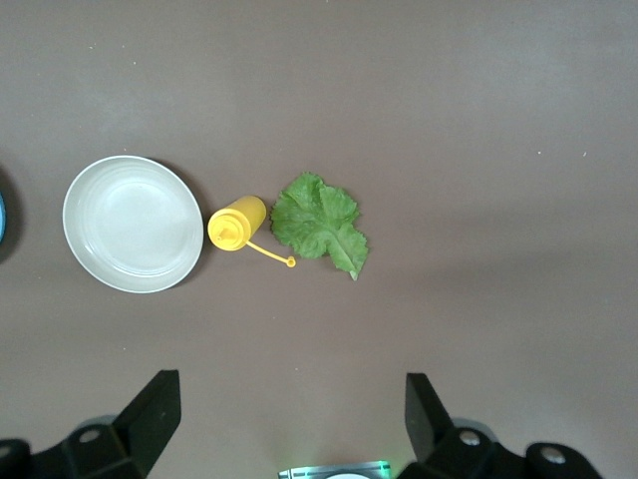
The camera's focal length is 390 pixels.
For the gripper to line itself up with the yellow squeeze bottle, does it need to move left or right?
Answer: left
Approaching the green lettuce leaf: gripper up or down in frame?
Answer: up
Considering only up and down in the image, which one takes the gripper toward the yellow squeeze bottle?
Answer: up
